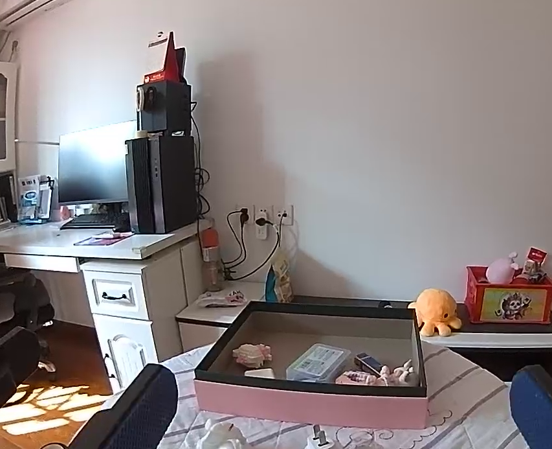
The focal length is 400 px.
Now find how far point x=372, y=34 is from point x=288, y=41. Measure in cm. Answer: Around 35.3 cm.
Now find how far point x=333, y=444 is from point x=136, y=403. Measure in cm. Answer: Around 29.8 cm.
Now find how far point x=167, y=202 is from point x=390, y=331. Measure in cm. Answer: Around 109.6 cm.
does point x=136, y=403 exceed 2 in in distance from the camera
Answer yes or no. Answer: Yes
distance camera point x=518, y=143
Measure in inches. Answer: I'd estimate 53.6 in.
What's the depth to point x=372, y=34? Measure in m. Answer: Roughly 1.474 m.
